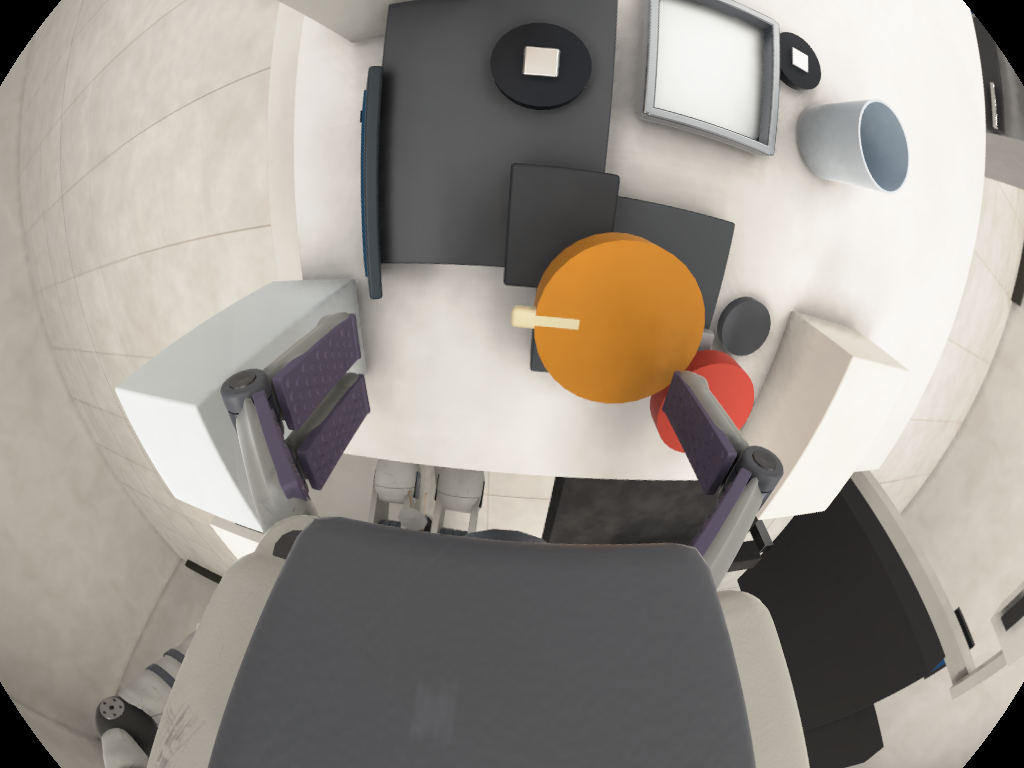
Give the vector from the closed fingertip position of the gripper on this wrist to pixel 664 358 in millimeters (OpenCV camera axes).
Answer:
(62, -8, 6)

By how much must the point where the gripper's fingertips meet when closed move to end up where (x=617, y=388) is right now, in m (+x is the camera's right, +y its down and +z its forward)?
(0.043, 0.005, 0.014)

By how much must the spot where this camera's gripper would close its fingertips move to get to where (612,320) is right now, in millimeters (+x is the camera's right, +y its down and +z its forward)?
(37, -21, -2)

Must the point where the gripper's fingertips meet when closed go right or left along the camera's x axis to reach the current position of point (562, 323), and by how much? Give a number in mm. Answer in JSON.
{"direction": "right", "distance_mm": 18}

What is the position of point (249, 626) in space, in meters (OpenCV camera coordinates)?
(-0.032, 0.029, 0.028)

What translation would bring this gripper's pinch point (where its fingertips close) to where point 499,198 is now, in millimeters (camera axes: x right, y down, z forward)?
(-8, -100, 47)

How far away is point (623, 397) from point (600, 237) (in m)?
0.07

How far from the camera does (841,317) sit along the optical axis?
0.811 ft

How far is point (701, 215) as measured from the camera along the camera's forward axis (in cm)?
19.1

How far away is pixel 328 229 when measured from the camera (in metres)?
0.24

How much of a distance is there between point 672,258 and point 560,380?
0.07 metres

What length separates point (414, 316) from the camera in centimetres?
27.8

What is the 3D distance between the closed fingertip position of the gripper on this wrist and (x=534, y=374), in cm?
17.0

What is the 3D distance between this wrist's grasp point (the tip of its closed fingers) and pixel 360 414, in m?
0.06

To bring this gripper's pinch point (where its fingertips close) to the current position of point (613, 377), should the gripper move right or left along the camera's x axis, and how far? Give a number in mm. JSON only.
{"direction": "right", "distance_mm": 41}

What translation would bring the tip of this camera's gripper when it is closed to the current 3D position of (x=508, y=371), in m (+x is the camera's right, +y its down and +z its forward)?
(-0.004, -0.008, 0.169)

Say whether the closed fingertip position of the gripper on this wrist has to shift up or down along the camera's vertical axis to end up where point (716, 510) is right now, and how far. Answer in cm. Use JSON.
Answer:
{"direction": "down", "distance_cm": 3.2}

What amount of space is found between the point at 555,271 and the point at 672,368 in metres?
0.06

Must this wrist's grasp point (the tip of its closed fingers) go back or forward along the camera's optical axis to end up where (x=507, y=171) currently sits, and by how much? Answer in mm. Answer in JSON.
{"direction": "forward", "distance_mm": 38}

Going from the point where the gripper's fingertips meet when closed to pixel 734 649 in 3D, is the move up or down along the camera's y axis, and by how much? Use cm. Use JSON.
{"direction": "down", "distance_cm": 3.6}
